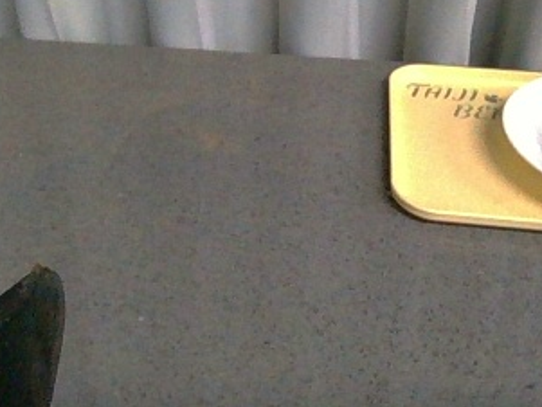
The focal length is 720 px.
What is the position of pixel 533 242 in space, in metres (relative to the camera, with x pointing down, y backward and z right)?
(0.026, -0.486, 0.178)

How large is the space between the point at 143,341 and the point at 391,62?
1.347 feet

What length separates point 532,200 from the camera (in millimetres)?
519

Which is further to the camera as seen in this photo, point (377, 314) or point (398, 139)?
point (398, 139)

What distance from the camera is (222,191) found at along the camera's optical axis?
0.529 m

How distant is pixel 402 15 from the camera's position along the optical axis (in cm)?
69.8

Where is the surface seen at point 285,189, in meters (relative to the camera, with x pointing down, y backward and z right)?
(-0.011, -0.531, 0.011)

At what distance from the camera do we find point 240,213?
50.9 cm

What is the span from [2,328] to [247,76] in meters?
0.609

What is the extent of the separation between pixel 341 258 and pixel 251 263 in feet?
0.191

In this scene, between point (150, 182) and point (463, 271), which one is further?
point (150, 182)

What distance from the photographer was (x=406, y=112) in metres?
0.617

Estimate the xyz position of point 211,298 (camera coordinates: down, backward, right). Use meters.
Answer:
(0.056, -0.441, -0.036)

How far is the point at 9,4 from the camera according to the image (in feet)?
2.387

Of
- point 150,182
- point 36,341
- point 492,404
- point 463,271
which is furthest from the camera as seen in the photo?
point 150,182

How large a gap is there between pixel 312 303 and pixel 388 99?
24.8 cm

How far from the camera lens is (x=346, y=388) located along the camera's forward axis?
38.5cm

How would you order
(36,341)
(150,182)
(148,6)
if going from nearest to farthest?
(36,341)
(150,182)
(148,6)

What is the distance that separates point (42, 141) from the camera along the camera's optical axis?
584 millimetres

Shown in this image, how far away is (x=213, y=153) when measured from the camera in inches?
22.42

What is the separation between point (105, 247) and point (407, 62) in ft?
1.223

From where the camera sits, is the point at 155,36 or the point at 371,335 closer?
the point at 371,335
